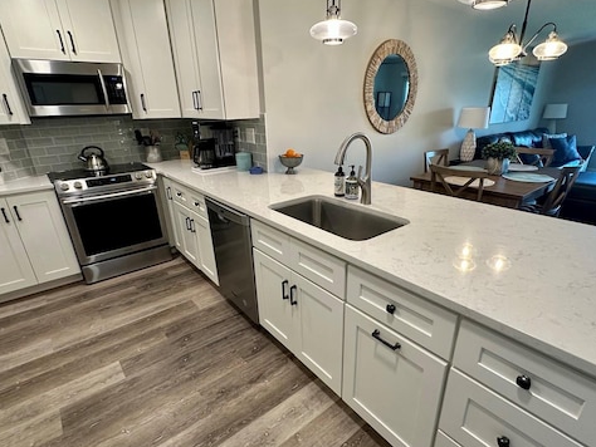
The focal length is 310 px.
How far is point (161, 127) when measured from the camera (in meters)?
3.48

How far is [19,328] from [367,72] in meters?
3.65

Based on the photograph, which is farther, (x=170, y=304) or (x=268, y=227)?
(x=170, y=304)

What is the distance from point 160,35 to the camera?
9.30 ft

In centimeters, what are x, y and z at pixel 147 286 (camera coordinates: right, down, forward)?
(-134, 58, 276)

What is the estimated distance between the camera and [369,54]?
3.08m

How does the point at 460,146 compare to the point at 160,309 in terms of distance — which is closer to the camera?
the point at 160,309

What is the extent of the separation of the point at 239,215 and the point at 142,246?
163 cm

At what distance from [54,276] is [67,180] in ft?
2.81

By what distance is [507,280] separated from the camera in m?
0.98

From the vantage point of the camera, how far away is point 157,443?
145 centimetres

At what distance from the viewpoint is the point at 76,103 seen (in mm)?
2708

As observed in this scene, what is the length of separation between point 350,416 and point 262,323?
77 cm

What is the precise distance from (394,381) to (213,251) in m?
1.64

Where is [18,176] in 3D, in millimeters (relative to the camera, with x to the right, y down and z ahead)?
(-2484, -409, 2804)

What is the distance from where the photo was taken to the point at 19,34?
2.45 m

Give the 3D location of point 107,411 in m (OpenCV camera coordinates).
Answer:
(-1.02, 1.01, 1.62)

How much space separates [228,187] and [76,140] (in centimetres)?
191

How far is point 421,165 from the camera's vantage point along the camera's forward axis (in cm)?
406

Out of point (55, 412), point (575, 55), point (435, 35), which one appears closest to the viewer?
point (55, 412)

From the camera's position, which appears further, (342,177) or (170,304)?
(170,304)

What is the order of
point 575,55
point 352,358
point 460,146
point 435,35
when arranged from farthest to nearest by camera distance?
point 575,55, point 460,146, point 435,35, point 352,358

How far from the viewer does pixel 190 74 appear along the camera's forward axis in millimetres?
2729
